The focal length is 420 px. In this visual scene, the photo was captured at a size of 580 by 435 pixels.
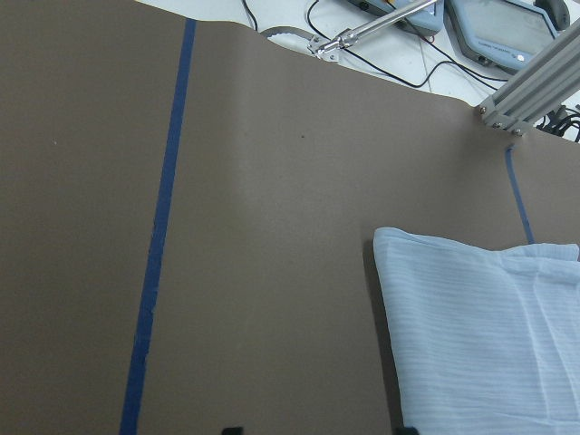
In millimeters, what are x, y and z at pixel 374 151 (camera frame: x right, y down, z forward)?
(88, -71, 441)

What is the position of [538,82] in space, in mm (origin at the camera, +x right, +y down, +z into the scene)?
(274, -153, 464)

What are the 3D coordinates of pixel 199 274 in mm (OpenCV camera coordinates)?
(-67, 40, 312)

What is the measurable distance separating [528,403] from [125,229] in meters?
0.37

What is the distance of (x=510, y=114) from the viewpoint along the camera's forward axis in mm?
516

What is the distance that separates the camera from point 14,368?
245 millimetres

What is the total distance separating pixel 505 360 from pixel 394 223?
0.16 meters

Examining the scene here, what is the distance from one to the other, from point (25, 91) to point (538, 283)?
510 mm

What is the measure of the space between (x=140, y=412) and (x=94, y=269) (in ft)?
0.32

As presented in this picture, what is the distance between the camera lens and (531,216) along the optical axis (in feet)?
1.61

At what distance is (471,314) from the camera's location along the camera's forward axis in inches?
15.41

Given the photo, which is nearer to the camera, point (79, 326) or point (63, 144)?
point (79, 326)

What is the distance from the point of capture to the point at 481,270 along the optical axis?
42.2cm

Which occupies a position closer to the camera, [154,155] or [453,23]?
[154,155]

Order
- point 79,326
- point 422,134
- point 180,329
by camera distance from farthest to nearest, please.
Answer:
point 422,134 > point 180,329 > point 79,326

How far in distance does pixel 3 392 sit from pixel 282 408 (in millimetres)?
170

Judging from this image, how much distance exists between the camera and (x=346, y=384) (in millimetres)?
317

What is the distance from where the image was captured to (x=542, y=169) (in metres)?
0.54

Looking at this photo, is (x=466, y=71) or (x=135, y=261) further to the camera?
(x=466, y=71)

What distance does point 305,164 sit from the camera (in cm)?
39.9

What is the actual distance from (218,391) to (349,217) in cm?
18.9

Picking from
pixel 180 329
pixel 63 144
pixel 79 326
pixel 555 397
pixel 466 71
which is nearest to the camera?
pixel 79 326

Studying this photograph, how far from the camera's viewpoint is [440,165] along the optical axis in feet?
1.55
